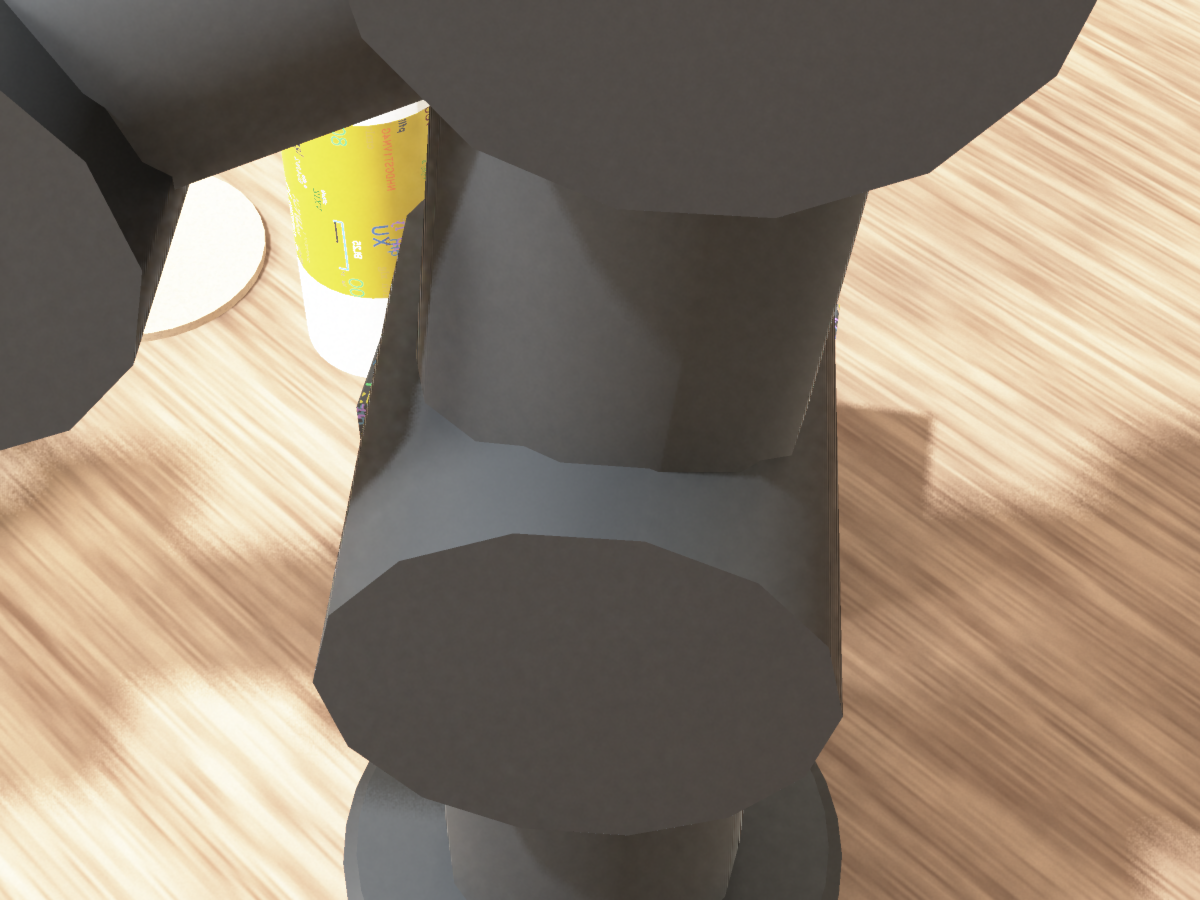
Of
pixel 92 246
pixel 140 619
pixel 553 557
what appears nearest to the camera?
pixel 92 246

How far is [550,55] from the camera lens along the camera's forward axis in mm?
264

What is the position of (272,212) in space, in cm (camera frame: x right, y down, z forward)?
(-12.7, -9.2, 74.7)

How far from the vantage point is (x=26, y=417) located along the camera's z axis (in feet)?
1.135

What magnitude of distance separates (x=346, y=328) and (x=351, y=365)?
0.73 inches

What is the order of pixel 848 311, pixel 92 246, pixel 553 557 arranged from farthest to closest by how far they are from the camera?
pixel 848 311 → pixel 553 557 → pixel 92 246

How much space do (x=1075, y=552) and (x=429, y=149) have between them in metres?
0.359

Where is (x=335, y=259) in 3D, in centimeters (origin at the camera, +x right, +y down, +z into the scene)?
(-8.9, -6.4, 64.9)

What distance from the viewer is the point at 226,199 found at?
746mm

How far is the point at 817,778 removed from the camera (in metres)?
0.543

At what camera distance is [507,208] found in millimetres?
318

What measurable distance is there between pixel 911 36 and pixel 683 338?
0.083 meters

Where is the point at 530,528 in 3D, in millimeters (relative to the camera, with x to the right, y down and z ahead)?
(-12, 14, 343)

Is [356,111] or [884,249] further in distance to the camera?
[884,249]

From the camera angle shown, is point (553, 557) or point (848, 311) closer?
point (553, 557)

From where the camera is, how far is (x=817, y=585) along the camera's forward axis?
36.8 centimetres

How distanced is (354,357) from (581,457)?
0.343 meters

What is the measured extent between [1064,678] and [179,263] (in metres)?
0.354

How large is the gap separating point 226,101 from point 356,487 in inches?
3.99

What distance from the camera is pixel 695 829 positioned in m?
0.467

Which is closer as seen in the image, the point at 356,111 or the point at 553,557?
the point at 356,111

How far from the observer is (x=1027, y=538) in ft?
2.111

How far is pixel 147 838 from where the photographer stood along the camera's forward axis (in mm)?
567
